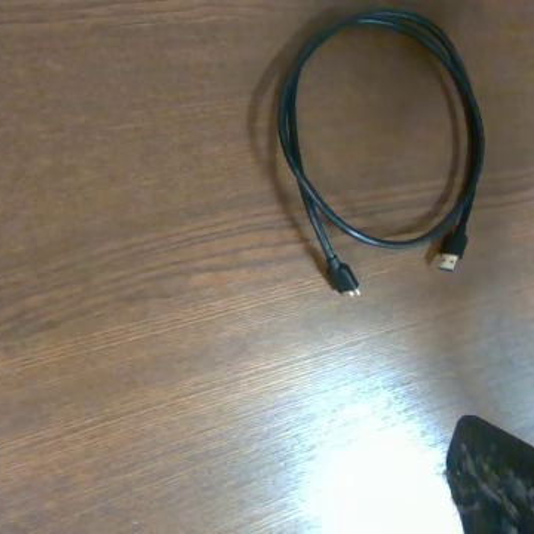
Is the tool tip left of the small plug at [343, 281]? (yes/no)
Yes.
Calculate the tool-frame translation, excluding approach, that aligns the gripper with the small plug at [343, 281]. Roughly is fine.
Go 8 cm right and 8 cm down.
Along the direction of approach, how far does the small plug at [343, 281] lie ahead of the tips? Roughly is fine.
The small plug at [343, 281]: 23 cm.
